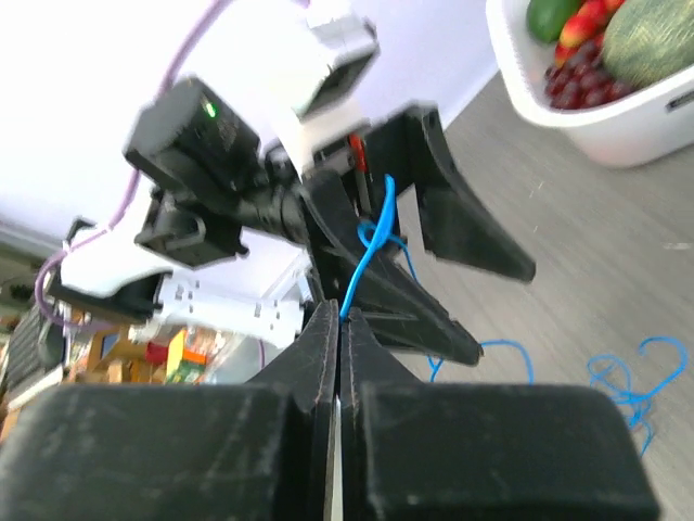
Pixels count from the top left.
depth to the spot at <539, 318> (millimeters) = 519
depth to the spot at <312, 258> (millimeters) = 216
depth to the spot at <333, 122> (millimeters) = 236
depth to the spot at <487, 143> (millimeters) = 682
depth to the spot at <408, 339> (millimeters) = 228
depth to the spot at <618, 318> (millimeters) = 457
